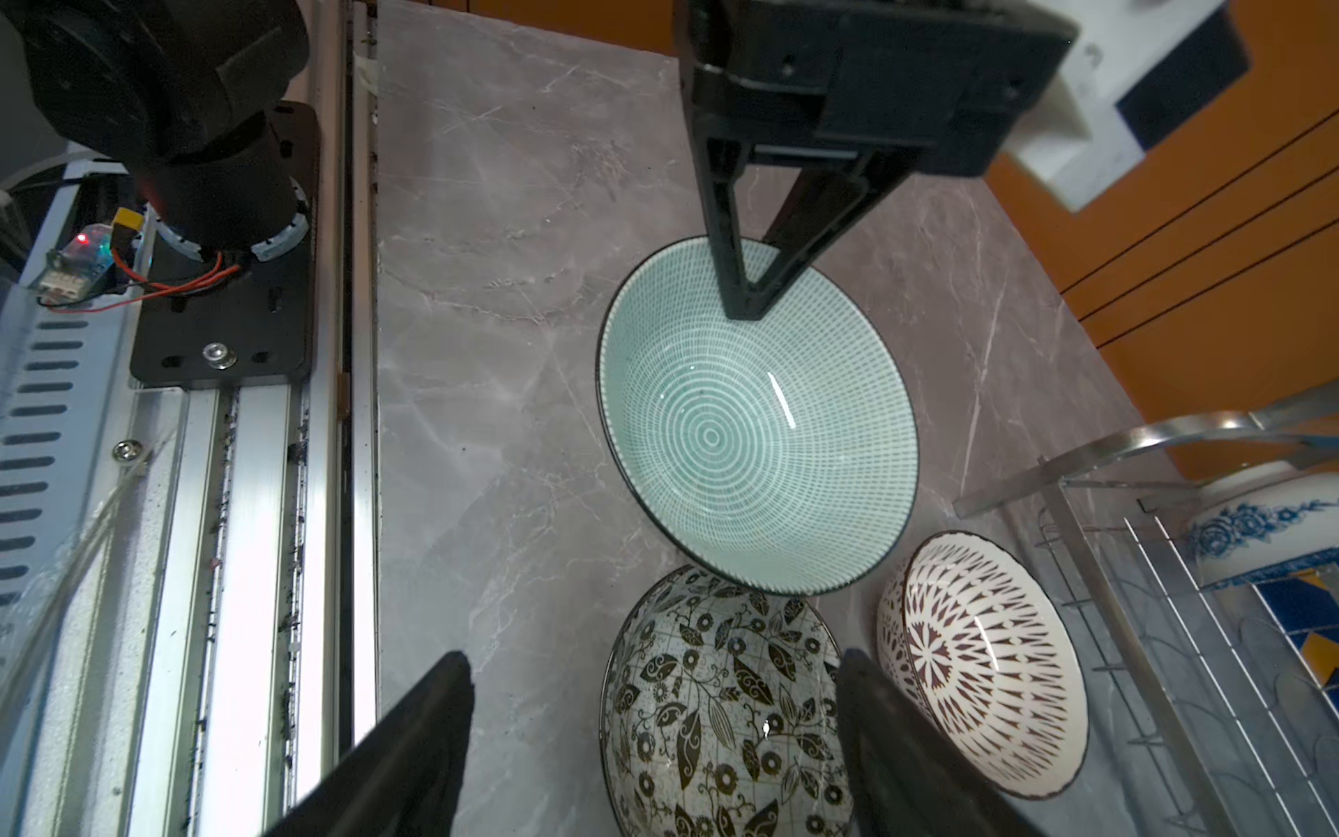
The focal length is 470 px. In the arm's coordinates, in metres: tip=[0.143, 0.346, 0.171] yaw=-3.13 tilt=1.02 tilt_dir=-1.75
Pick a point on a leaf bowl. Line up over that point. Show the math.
Leaf bowl: at (724, 718)
Going straight down, the gripper lands at: (556, 690)
Offset right in the image ≈ 0.084 m
Offset up in the image ≈ -0.010 m
Image right, in the arm's axes = (cos(yaw), sin(yaw)) = (cos(-3.13), sin(-3.13)) = (-1.000, -0.012)
Image up, in the arm's axes = (-sin(yaw), cos(yaw)) = (0.012, -1.000)
Move = offset right * image right + offset up * image up = 0.084 * (-1.000, -0.012) + (-0.010) * (0.012, -1.000) = (-0.084, 0.009) m
Goal = tip + move = (0.143, 0.346) + (-0.084, 0.009) = (0.059, 0.355) m
Length of the move = sqrt((-0.084)^2 + 0.009^2) = 0.084 m
Lined up to begin with (within 0.02 m)? 0.084 >= 0.02, so no
